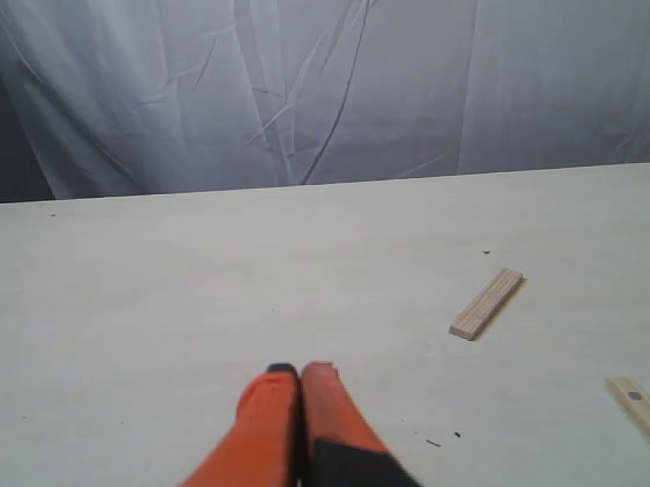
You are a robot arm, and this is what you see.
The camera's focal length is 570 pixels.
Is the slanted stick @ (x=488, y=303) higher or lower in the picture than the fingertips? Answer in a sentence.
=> The slanted stick @ (x=488, y=303) is higher in the picture.
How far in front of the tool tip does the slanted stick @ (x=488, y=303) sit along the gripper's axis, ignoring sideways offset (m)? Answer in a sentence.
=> For the fingertips to be even with the slanted stick @ (x=488, y=303), the arm must advance 0.332 m.
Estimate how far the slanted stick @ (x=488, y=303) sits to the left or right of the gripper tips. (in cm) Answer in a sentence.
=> To line the gripper up with the slanted stick @ (x=488, y=303), it needs to move 16.0 cm to the right.
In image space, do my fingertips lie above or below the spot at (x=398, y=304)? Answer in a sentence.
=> The fingertips appear below the spot at (x=398, y=304) in the camera image.
